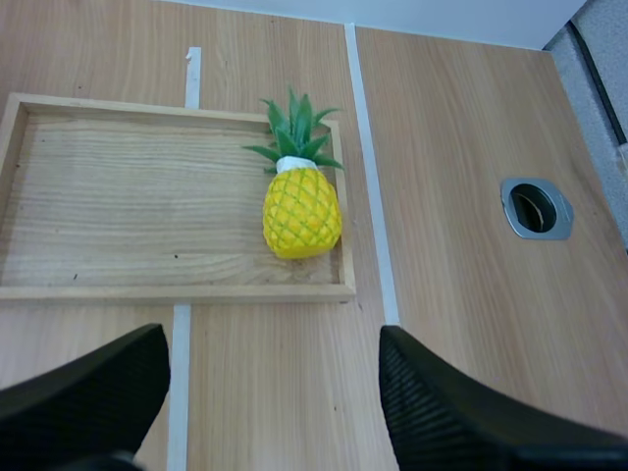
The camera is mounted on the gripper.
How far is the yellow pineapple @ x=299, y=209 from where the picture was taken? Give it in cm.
about 25.6 centimeters

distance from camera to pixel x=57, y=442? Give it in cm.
about 6.9 centimeters

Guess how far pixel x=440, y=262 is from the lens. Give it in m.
about 0.340 meters

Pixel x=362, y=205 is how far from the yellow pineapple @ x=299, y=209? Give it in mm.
about 103 millimeters

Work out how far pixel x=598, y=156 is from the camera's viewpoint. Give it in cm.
about 42.4 centimeters

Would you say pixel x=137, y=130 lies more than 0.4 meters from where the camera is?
no

